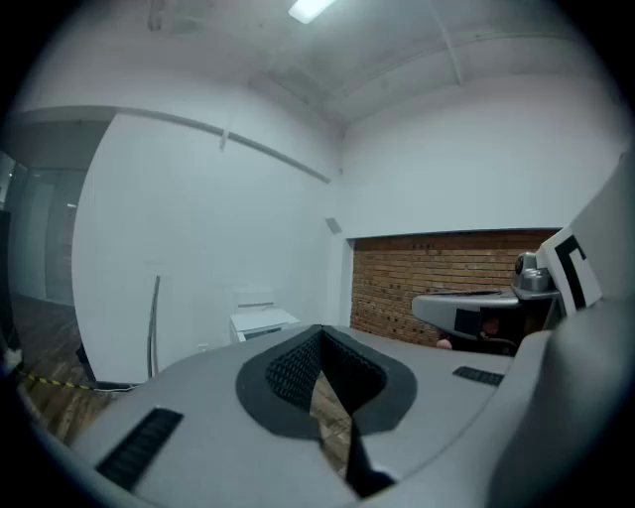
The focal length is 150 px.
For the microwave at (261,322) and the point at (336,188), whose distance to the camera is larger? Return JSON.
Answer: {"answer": "point at (336,188)"}
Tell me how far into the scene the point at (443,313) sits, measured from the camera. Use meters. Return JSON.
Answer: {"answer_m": 0.10}
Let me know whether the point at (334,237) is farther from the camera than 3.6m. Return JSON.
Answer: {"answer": false}
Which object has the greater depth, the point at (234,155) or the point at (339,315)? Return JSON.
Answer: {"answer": "point at (339,315)"}
